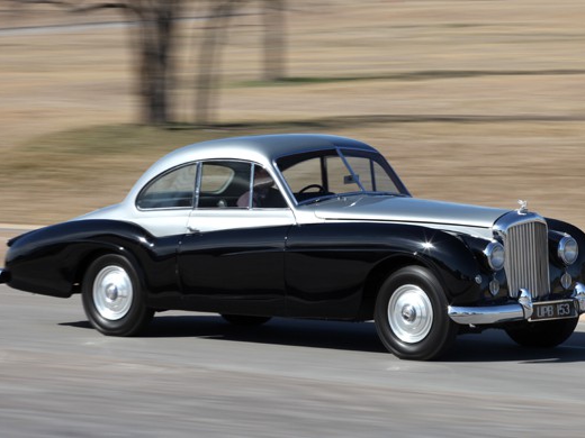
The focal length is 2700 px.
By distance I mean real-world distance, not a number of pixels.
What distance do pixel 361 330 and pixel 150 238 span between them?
8.01 feet

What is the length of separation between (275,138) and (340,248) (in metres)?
2.33

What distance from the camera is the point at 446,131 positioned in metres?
47.2

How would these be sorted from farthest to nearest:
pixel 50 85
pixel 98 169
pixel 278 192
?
1. pixel 50 85
2. pixel 98 169
3. pixel 278 192

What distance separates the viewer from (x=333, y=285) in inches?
752

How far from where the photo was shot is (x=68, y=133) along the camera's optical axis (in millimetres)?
50619

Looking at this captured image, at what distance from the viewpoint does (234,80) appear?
7876cm

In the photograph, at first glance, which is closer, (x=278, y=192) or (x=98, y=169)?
(x=278, y=192)

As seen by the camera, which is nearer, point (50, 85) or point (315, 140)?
point (315, 140)

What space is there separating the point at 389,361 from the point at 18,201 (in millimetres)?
22139

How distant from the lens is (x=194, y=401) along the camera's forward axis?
1602 centimetres

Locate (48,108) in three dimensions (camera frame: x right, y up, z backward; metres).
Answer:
(-5.67, 2.58, -62.82)

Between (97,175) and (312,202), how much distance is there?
23552 millimetres

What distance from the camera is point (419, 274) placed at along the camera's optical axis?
59.8 feet

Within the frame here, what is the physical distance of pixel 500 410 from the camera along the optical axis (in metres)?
15.4

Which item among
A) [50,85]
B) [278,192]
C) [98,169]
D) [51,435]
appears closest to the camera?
[51,435]

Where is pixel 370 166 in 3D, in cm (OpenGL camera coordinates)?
(61, 41, -2103)

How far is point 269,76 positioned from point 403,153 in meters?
33.3

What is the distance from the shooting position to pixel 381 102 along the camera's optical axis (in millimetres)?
59427

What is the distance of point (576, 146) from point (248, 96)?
25575 millimetres

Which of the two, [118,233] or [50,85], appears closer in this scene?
[118,233]

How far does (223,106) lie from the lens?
6226 centimetres

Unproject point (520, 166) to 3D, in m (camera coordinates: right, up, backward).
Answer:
(3.40, 0.78, -40.26)
